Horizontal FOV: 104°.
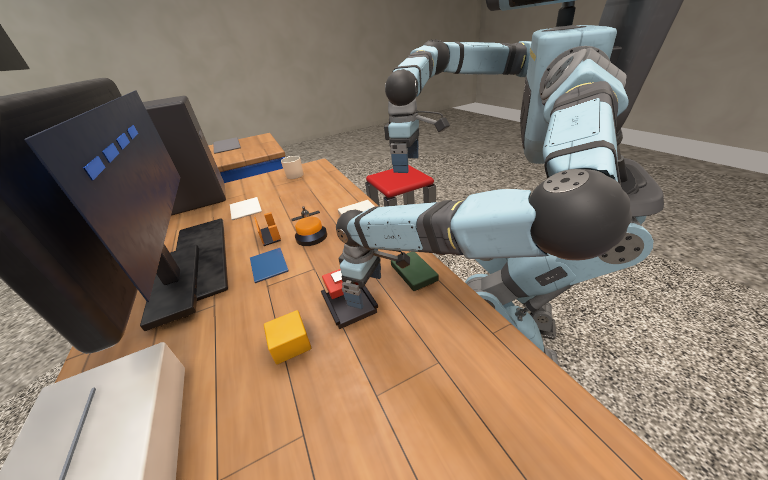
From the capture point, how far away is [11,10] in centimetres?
315.0

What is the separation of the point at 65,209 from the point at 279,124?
189.18 inches

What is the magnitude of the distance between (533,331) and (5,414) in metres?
2.454

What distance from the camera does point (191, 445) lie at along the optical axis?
530 millimetres

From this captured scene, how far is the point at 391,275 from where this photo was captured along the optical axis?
849 millimetres

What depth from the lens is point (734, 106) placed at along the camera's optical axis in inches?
119.24

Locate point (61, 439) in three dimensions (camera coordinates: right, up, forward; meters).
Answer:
(-0.496, -0.307, 0.466)

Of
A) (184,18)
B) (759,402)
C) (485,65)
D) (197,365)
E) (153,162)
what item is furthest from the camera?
(184,18)

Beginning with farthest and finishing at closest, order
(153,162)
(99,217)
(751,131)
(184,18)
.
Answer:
1. (184,18)
2. (751,131)
3. (153,162)
4. (99,217)

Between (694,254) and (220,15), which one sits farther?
(220,15)

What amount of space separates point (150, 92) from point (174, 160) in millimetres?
3805

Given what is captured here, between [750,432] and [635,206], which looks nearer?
[635,206]

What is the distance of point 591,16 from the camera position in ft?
12.713

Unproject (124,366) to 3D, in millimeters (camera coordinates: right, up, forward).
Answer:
(-486, -237, 568)

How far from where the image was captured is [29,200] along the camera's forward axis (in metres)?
0.391

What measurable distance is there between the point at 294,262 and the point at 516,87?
5643 mm

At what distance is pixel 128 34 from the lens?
11.802 feet

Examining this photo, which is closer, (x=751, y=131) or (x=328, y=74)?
(x=751, y=131)

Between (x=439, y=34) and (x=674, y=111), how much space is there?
141.61 inches

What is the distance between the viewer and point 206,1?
3758mm

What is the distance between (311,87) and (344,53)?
732mm

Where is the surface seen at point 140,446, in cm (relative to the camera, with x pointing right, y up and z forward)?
(-35.8, -30.4, 44.5)

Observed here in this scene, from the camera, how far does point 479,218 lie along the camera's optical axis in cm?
37.4
